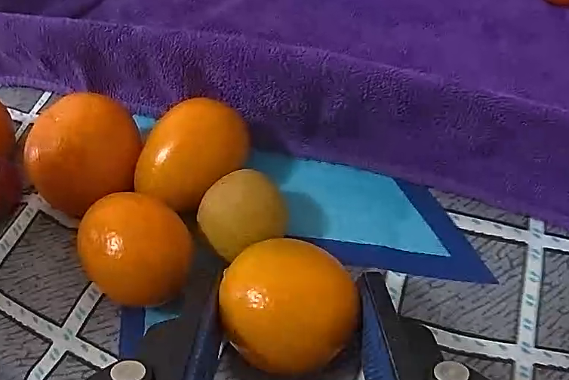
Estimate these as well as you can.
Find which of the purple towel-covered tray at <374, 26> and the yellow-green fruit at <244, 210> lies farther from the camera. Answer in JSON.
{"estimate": "purple towel-covered tray"}
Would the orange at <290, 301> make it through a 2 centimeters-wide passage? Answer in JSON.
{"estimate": false}
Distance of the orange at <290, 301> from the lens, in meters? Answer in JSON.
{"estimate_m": 0.099}
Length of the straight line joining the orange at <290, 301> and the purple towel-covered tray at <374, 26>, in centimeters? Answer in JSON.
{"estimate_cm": 14.4}
